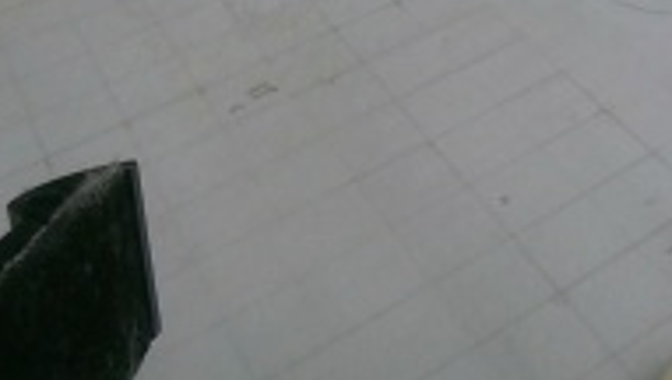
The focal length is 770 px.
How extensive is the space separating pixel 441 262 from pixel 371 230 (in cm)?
2.1

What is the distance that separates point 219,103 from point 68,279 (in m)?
0.160

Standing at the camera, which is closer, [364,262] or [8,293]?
[8,293]

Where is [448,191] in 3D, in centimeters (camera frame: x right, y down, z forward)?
(3.0, 0.0, 20.2)

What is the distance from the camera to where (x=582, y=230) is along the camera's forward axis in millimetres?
188

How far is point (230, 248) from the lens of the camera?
202mm

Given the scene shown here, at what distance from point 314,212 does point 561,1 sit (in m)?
0.110

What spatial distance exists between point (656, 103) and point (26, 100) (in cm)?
19.1

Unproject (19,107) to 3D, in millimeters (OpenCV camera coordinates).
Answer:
(-96, -26, 249)

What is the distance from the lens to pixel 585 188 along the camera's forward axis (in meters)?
0.196

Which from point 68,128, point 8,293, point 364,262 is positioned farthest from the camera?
point 68,128

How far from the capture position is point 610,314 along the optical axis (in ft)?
0.566

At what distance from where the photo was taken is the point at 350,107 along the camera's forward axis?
0.745 feet

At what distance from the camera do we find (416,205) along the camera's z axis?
20.1 centimetres

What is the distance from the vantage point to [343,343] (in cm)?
18.0

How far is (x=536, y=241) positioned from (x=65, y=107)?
0.149m

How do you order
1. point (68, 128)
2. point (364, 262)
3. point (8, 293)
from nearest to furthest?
point (8, 293)
point (364, 262)
point (68, 128)

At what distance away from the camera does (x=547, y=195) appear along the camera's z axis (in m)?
0.196

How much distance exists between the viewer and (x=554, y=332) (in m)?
0.173

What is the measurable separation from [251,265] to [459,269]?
0.172 ft

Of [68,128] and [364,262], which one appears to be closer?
[364,262]

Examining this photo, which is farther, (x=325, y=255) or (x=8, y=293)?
(x=325, y=255)

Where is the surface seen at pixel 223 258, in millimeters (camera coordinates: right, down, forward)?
(-28, 17, 201)
